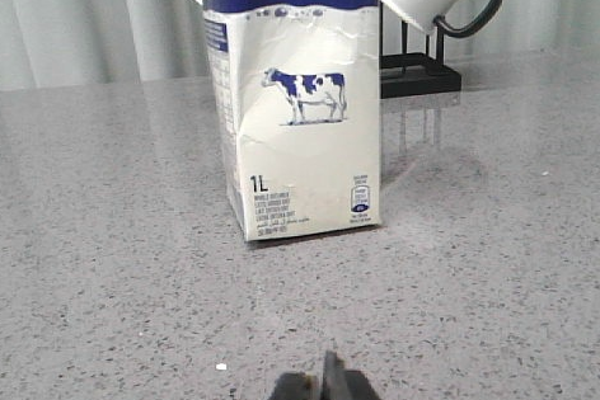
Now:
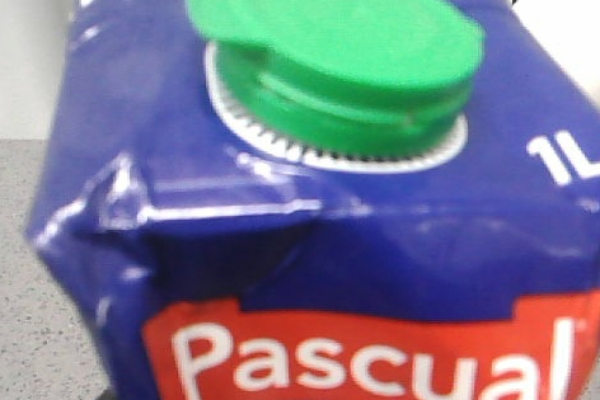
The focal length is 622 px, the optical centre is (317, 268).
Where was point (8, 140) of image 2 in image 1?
[48, 88]
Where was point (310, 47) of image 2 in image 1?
out of view
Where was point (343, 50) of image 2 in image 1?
out of view
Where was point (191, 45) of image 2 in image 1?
out of view
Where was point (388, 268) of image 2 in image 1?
out of view
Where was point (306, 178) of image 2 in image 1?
out of view
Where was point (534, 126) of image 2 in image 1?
out of view
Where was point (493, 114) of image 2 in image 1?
out of view
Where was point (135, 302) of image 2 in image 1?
out of view
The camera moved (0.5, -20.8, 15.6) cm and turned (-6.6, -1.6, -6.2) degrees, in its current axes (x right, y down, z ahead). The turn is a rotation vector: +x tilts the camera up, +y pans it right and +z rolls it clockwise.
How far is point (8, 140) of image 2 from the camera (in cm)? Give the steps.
In image 1: (48, 88)
Lens distortion: small
With the camera's turn undone = (48, 88) rotated by (6.6, 1.6, 6.2) degrees = (83, -19)
Parallax in y = -19 − 140 = -159 px
Pixels from centre = -19 − 268 = -287 px
Depth = (focal length × move down − pixels from centre × move ahead) ÷ parallax = (622 × (-20.8) − (-287) × 15.6) ÷ (-159) = (-12937.6 − (-4477.2)) ÷ (-159) = -8460.4 ÷ (-159) = 53.2 cm
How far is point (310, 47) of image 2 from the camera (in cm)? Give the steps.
In image 1: out of view, so can't triangulate
Estimated depth ≈ 6.0 cm
